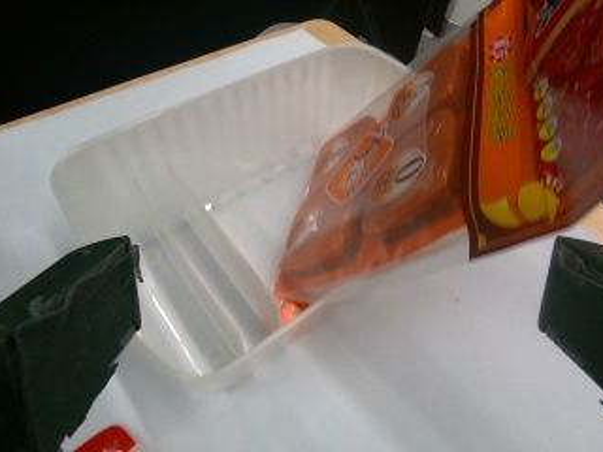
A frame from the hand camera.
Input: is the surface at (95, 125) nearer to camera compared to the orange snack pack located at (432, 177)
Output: No
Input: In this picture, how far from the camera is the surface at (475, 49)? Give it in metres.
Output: Approx. 0.219 m
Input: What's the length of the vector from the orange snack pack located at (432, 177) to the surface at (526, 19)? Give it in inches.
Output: Approx. 3.8 in
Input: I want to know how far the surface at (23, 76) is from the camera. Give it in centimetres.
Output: Approx. 103.9 cm
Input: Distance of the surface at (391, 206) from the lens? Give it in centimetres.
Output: Approx. 19.7 cm
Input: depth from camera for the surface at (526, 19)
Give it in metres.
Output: Approx. 0.199 m
